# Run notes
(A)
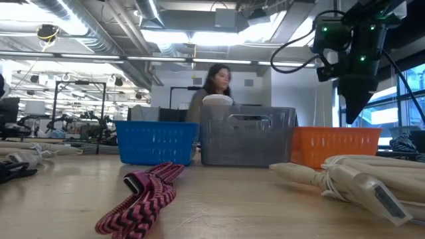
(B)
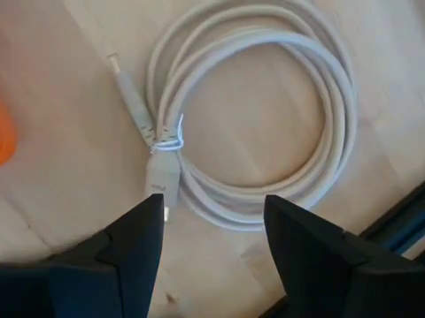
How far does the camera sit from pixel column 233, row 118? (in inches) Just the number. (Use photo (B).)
7.8

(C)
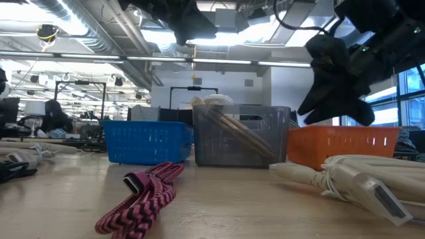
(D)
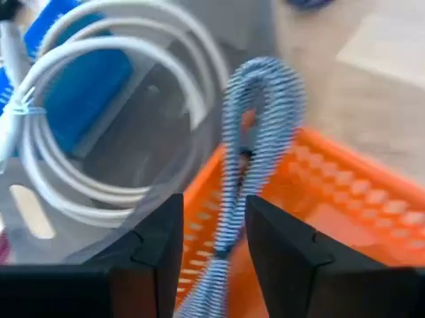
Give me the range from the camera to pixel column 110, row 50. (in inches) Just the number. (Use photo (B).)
6.7

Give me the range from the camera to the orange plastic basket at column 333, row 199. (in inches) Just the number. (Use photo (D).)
6.1

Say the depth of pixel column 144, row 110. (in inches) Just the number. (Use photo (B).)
7.1

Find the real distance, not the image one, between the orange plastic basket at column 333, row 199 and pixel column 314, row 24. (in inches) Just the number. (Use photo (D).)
5.1

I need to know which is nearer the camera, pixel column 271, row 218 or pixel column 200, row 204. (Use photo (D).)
pixel column 271, row 218

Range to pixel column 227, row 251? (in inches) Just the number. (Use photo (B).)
8.2

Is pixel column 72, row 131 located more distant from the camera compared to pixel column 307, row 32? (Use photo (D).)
yep

